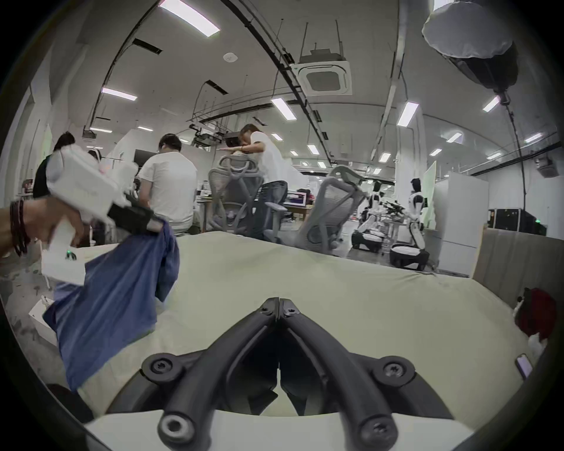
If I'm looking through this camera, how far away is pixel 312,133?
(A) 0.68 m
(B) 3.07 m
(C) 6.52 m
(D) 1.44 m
C
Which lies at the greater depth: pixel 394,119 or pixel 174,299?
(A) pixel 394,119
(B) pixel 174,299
A
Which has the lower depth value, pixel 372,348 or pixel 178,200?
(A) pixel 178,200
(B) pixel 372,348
B
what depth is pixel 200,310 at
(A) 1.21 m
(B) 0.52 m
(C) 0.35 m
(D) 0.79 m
C
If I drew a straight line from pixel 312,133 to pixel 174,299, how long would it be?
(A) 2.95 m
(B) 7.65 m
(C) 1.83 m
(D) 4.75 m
B
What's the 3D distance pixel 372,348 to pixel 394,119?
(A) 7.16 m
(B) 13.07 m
A
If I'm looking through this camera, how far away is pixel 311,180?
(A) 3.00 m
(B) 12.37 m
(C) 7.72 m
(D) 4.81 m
C
